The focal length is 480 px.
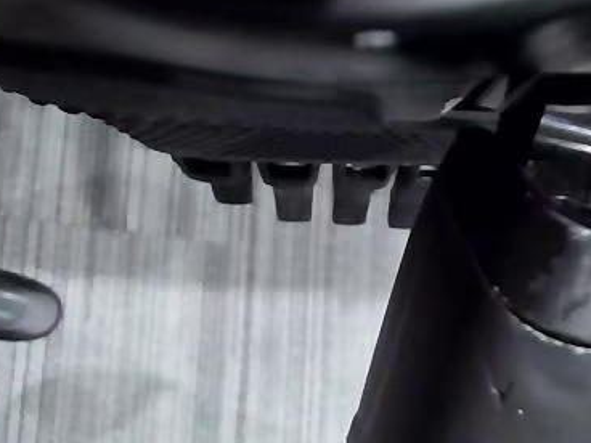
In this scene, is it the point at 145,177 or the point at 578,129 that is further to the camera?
the point at 145,177

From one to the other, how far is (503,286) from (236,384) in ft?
2.000

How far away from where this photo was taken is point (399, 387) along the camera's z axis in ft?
0.210

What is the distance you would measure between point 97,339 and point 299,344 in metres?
0.244

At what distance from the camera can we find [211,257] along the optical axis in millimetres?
636

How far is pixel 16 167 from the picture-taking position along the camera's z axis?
594 millimetres

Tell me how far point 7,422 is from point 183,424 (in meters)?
0.181

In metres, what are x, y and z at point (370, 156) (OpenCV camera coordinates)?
(0.013, -0.011, 0.084)

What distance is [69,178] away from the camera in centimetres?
60.6

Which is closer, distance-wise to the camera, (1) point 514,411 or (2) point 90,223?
(1) point 514,411

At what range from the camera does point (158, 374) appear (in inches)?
23.26

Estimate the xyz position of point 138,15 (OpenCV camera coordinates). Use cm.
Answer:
(-1.3, -1.8, 4.7)

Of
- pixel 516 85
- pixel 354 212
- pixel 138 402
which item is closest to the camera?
pixel 516 85

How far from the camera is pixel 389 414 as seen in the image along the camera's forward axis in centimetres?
6.6

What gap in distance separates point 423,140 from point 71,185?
23.59 inches

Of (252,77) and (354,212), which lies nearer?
(252,77)

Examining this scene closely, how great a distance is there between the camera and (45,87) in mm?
59

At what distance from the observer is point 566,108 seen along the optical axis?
0.170ft

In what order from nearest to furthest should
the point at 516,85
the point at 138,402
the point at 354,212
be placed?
the point at 516,85 → the point at 354,212 → the point at 138,402

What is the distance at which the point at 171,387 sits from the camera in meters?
0.593

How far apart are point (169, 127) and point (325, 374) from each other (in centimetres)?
62.4

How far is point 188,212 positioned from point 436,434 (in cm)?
60.0

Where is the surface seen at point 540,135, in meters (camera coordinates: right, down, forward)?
(0.027, -0.010, 0.053)
